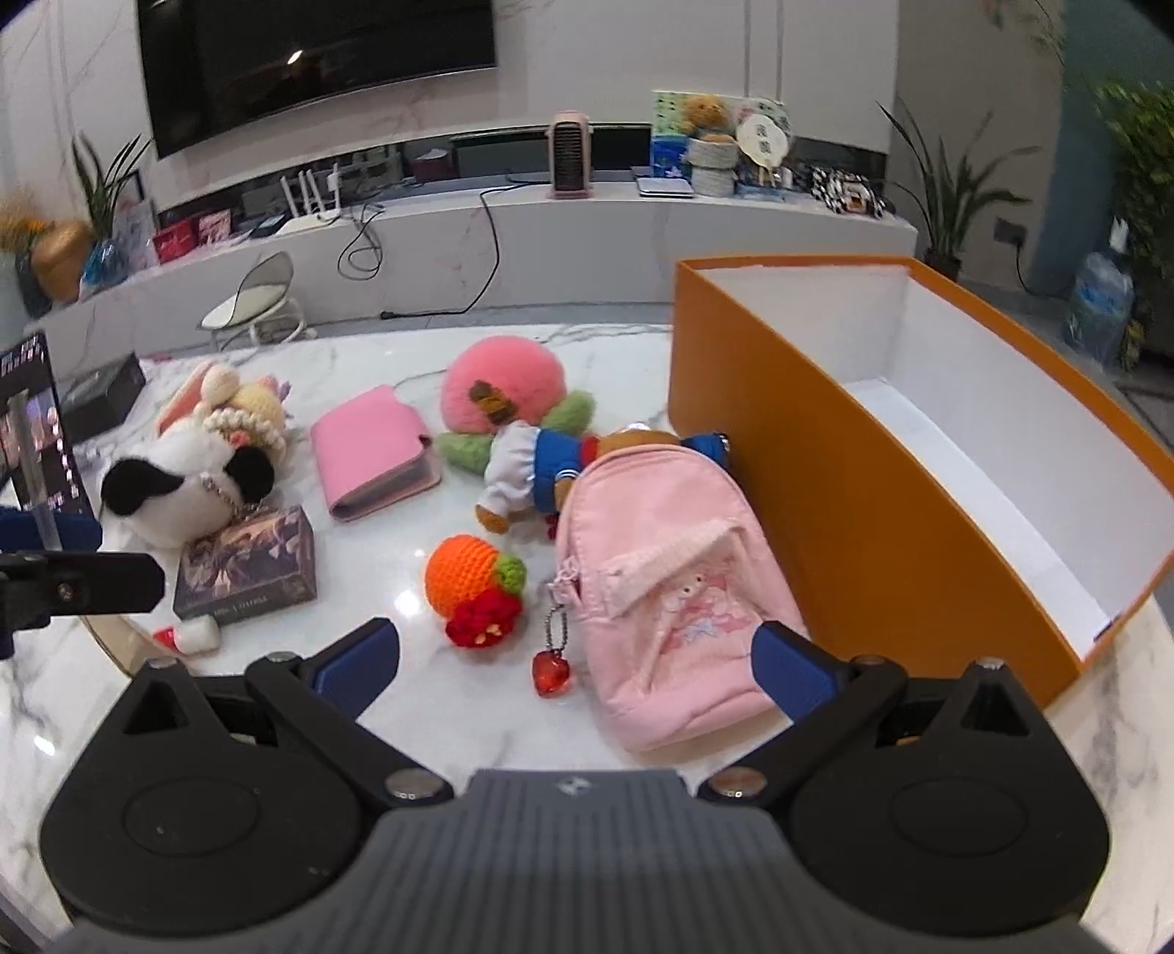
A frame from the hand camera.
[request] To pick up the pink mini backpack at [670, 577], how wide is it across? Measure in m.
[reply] 0.083 m
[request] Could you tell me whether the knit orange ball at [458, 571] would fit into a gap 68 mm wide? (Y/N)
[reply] Y
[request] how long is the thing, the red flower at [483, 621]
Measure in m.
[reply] 0.037 m
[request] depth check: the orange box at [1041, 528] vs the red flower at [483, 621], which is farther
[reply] the orange box
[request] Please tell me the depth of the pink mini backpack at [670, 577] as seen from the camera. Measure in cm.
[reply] 20.6 cm
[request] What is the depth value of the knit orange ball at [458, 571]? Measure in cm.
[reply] 24.4 cm
